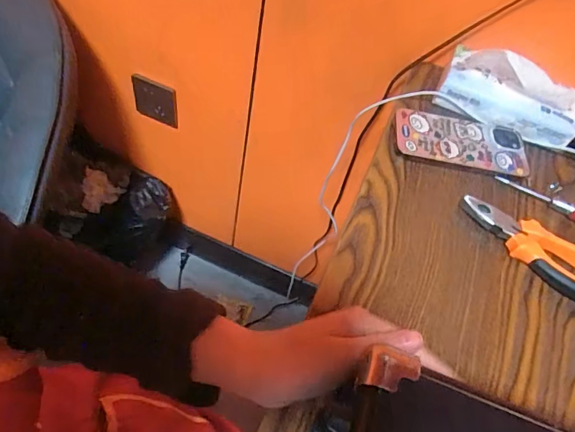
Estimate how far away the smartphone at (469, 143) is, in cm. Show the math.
Edge pixels: (394, 128), (525, 154)
Real size parallel to the image plane ≈ 14.6 cm
Apparent size = √((525 - 394)² + (154 - 128)²) = 134 px
Focal length ≈ 450 px
Depth = focal length · real size / apparent size = 450 · 14.6 / 134 = 49.0 cm
